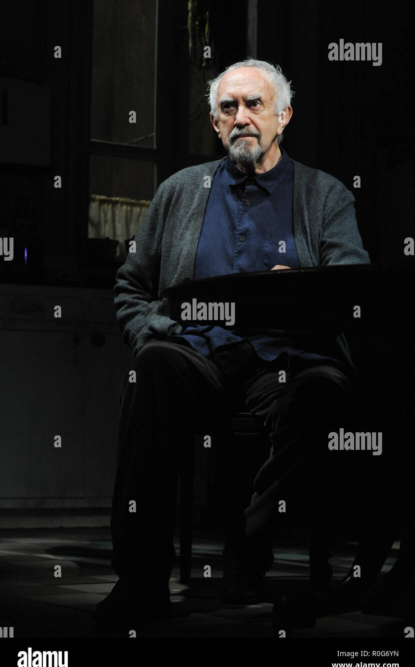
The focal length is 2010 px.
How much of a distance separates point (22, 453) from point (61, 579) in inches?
133

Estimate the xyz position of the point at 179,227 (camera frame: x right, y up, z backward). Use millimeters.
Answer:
(-65, 244, -4637)

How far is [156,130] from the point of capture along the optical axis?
409 inches

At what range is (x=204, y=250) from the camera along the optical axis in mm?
4535

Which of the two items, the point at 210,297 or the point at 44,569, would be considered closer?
the point at 210,297

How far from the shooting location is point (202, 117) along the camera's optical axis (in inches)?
415

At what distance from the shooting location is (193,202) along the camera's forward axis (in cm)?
470

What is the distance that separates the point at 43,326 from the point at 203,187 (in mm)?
3775

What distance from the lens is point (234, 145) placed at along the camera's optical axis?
185 inches

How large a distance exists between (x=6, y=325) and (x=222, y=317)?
15.0 feet

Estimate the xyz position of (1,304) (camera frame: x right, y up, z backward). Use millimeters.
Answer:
(-846, 120, -8274)

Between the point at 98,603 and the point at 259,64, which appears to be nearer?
the point at 98,603

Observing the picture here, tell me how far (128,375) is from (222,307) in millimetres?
410

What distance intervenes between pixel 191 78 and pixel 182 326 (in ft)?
20.2

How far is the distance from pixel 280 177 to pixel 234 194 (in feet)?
0.37

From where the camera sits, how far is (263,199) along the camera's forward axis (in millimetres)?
4680

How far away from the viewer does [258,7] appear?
30.5ft

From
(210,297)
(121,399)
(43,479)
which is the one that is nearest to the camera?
(210,297)

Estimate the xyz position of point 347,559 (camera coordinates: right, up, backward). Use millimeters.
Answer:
(424, -686, -6097)

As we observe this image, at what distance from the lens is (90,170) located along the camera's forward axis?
33.1 feet

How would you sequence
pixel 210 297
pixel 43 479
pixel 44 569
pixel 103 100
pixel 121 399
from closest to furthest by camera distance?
pixel 210 297, pixel 121 399, pixel 44 569, pixel 43 479, pixel 103 100

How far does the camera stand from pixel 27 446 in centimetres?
832

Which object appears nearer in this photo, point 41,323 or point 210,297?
point 210,297
